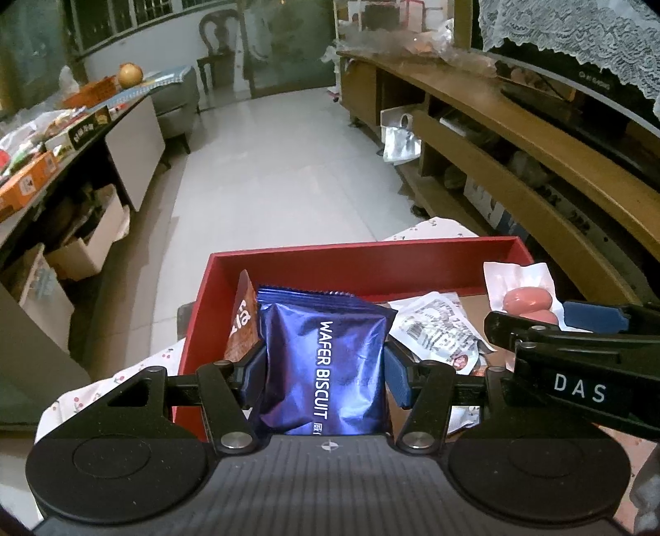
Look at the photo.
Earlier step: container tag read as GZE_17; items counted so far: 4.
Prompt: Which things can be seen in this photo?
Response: There are snack packets in a red box, two black grippers, a wooden TV stand, a television with a lace cover, a cluttered table and a chair.

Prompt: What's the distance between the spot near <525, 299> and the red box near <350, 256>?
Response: My estimate is 15.0 centimetres.

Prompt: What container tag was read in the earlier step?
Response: GZE_17

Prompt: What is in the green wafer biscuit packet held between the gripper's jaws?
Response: The wafer biscuit packet is blue, not green, and its contents can't be seen.

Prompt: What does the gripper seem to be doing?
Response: Picking up or placing a snack packet

